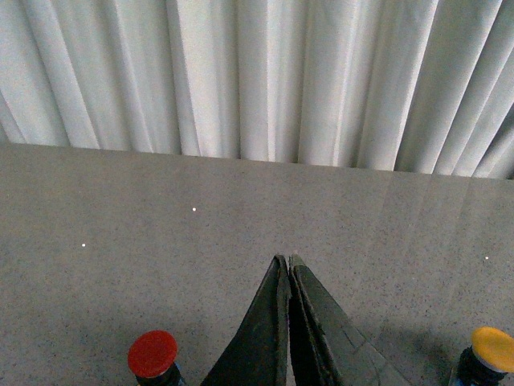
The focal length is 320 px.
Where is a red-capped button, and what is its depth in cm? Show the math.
Location: (152, 355)
Edge pixels: (127, 365), (176, 356)
Span in pixels = sqrt((176 - 127)**2 + (365 - 356)**2) = 50 px
Actual span ~ 3.3 cm
Depth = focal length * actual span / span in pixels = 320 * 3.3 / 50 = 21.1 cm
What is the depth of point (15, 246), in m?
0.450
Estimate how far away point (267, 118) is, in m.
0.646
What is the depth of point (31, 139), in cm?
74.0
